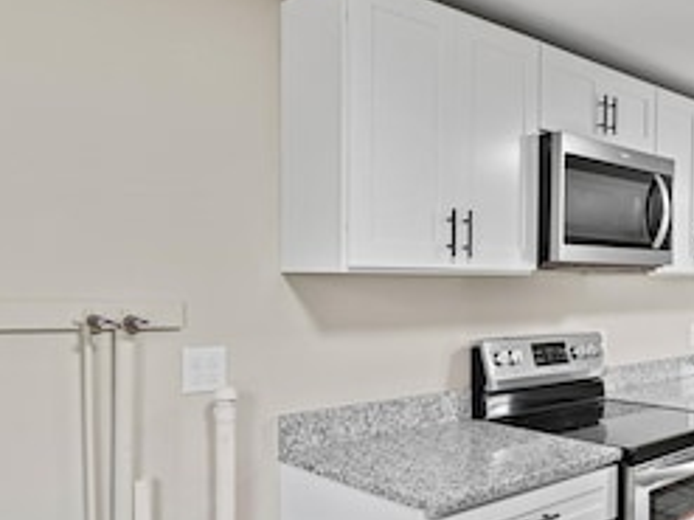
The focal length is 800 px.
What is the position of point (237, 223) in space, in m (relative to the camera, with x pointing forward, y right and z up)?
(2.29, -0.29, 0.10)

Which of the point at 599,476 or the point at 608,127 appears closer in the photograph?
the point at 599,476

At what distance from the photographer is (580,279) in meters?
3.33

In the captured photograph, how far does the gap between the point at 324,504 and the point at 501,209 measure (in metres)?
1.05

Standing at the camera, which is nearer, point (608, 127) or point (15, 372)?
point (15, 372)

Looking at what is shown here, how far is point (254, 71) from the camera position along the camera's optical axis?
2334 millimetres

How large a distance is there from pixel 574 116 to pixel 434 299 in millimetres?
812

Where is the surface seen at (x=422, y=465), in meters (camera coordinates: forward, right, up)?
(2.14, 0.22, -0.56)

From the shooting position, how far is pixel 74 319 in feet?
6.59

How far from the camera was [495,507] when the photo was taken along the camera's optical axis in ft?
6.37

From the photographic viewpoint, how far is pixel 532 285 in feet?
10.2

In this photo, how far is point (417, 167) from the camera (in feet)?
7.51

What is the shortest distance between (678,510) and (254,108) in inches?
72.2

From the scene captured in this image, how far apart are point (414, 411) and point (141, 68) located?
1.34 meters

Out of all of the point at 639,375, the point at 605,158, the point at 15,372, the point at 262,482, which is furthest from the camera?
the point at 639,375

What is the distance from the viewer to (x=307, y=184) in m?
2.26

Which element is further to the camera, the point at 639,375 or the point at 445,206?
the point at 639,375

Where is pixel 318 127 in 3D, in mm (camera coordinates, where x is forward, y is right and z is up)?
(2228, -63, 356)

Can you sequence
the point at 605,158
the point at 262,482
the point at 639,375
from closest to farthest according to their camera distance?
the point at 262,482 → the point at 605,158 → the point at 639,375

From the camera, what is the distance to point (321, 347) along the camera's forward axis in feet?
8.03

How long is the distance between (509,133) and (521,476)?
1101 mm

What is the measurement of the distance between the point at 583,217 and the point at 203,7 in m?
1.38

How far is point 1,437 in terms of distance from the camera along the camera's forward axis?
192 cm
